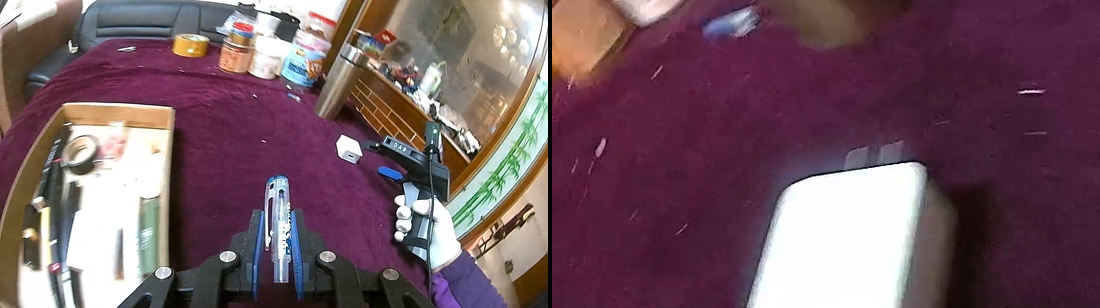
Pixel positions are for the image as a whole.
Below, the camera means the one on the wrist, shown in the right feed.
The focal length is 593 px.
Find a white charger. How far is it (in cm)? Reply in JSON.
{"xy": [853, 259], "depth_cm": 15.0}
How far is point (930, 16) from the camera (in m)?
0.23
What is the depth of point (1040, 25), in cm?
19.8
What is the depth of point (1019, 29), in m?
0.20
